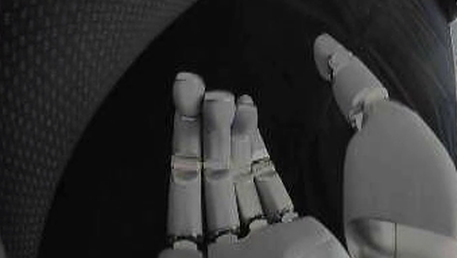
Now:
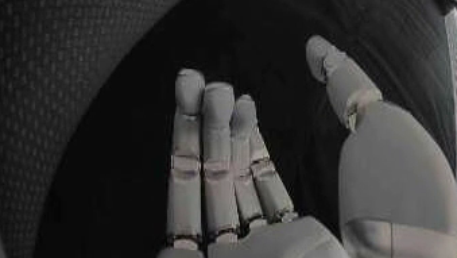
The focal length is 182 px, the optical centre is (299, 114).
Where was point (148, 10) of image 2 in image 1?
[167, 8]
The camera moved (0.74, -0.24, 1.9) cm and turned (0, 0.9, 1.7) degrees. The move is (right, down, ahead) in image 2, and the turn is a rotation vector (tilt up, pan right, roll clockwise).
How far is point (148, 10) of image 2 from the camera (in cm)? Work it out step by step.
In image 1: (167, 8)
Lens distortion: too large to triangulate
Estimated depth ≈ 16.9 cm
